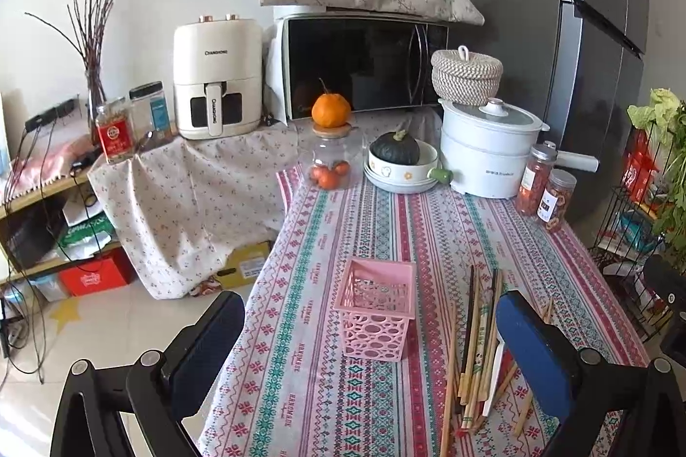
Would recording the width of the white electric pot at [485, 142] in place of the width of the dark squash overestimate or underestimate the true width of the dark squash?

Overestimate

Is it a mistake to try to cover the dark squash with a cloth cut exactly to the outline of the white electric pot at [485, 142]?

No

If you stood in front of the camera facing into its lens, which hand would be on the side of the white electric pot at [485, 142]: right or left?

Left

